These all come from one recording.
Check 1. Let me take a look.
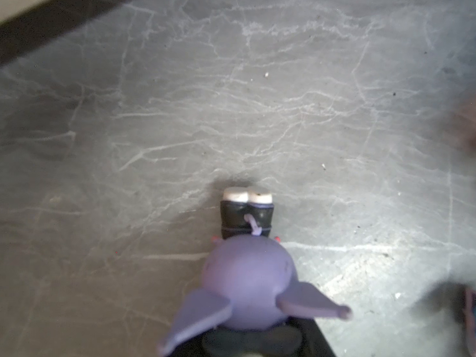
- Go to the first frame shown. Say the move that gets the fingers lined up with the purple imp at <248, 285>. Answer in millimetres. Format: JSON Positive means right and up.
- {"right_mm": 0, "up_mm": 24}
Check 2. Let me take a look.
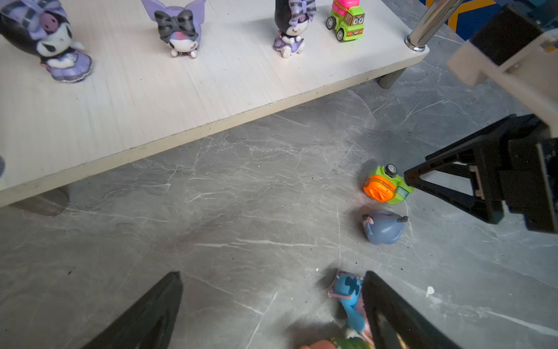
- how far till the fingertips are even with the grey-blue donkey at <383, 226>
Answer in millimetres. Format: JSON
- {"value_mm": 89}
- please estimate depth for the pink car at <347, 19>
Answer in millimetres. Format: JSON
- {"value_mm": 235}
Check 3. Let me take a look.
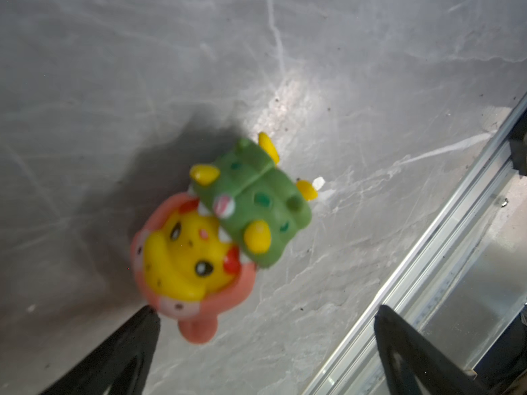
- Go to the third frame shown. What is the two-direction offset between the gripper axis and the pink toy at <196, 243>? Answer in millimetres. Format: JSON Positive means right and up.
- {"right_mm": -20, "up_mm": 44}
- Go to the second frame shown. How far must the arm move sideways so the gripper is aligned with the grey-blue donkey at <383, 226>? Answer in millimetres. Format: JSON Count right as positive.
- {"right_mm": 114}
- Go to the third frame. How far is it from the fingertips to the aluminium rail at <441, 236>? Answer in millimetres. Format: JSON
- {"value_mm": 199}
